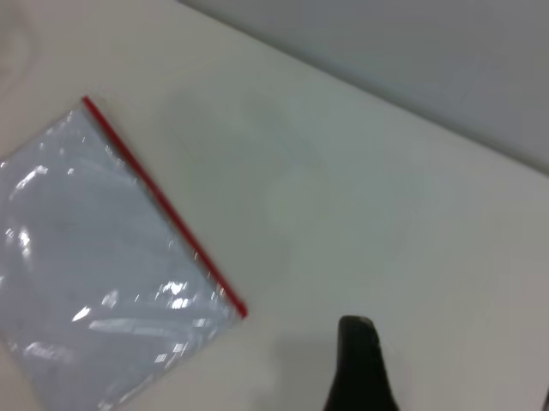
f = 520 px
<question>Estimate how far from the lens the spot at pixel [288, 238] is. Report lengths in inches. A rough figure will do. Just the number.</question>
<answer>25</answer>
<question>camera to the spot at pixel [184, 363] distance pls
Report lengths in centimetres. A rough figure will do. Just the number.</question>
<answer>59</answer>
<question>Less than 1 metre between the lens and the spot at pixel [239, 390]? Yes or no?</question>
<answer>yes</answer>
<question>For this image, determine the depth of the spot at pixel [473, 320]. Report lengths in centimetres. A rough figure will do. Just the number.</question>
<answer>62</answer>
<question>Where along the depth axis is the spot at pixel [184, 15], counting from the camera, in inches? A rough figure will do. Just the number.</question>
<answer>28</answer>
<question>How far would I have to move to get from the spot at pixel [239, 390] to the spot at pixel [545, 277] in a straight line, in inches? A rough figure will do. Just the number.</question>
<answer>15</answer>
